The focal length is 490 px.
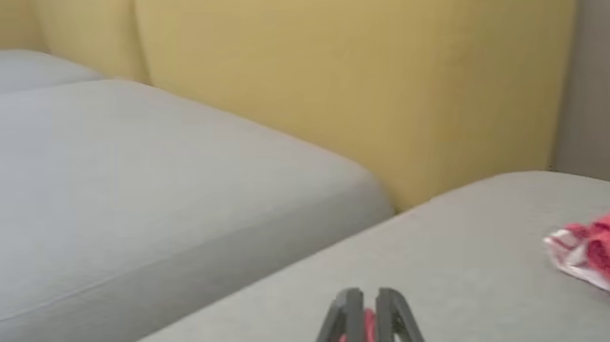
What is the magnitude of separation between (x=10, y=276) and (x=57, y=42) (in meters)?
1.96

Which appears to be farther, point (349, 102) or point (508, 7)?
point (349, 102)

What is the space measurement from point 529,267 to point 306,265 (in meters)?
0.18

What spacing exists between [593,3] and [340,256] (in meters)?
0.61

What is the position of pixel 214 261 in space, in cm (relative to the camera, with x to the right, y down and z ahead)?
(-10.0, 10.1, 54.6)

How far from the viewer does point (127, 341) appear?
48.6cm

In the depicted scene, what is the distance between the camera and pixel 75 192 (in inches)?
25.20

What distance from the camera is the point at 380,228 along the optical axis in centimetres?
48.0

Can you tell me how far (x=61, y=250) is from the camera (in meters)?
0.52

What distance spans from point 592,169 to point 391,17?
432 millimetres

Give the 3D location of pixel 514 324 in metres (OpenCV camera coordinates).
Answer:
(0.135, 0.098, 0.288)

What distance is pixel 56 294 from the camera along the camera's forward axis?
1.567ft

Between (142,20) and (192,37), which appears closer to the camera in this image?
(192,37)

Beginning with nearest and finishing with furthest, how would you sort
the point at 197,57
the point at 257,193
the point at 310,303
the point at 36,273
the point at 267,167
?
the point at 310,303, the point at 36,273, the point at 257,193, the point at 267,167, the point at 197,57

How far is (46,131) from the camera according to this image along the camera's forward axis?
92.4 cm

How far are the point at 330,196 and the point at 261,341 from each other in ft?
1.14

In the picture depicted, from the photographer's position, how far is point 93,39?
1.78 meters

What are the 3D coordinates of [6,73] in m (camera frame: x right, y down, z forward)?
(-0.942, -0.299, 1.726)

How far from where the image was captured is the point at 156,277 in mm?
514

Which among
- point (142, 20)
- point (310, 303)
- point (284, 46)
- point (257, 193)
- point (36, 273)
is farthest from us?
point (142, 20)

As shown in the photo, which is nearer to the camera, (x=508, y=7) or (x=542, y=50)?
(x=508, y=7)

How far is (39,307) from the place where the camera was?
466 mm

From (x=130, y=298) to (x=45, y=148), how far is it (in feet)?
1.42
